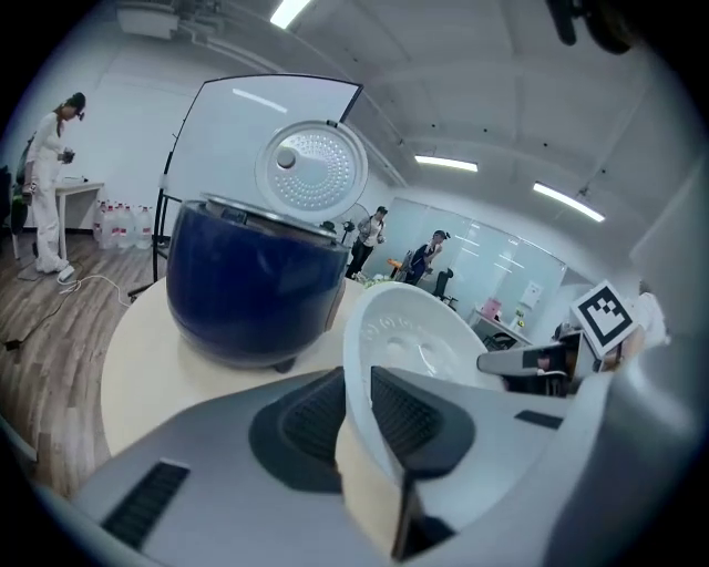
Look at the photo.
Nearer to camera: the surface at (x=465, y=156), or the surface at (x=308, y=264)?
Pretty sure it's the surface at (x=308, y=264).
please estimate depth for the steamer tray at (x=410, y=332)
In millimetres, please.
About 164 mm.
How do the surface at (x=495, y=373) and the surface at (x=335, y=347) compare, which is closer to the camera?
The surface at (x=495, y=373) is in front.
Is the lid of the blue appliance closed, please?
No, it is open.
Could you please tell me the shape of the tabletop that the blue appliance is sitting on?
The tabletop has a rounded shape.
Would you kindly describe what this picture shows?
A gripper holds the rim of a white bowl-like object beside an open dark blue cooker on a pale table, with several people standing in the room behind.
